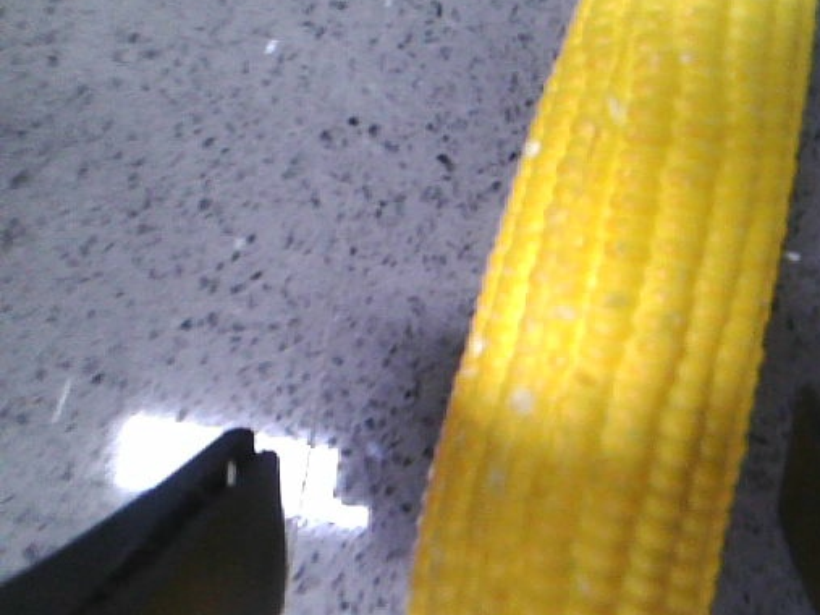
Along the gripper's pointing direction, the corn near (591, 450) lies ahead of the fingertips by 0.7cm.
